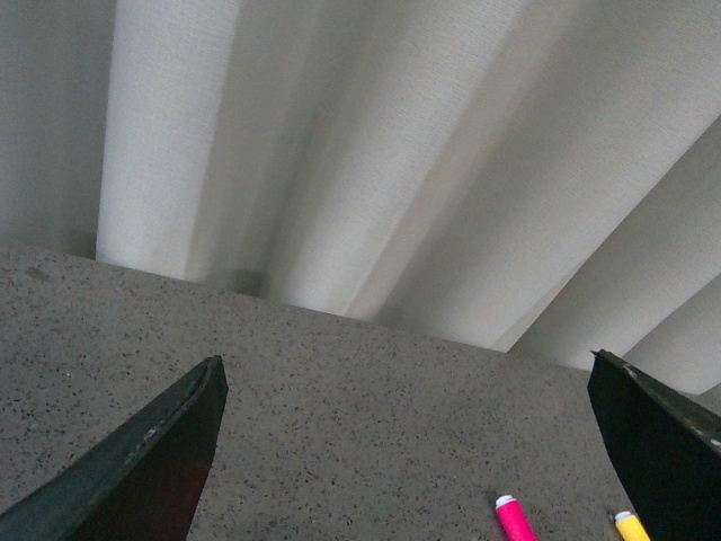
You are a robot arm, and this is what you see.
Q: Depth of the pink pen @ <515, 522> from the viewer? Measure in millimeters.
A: Close to 294 mm.
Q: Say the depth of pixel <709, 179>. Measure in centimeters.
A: 38.5 cm or so.
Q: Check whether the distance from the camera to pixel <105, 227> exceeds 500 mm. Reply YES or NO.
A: NO.
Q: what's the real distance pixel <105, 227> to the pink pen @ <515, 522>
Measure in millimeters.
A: They're about 358 mm apart.
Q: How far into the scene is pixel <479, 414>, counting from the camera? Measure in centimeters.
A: Around 38.3 cm.
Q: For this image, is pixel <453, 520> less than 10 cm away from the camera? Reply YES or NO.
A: NO.
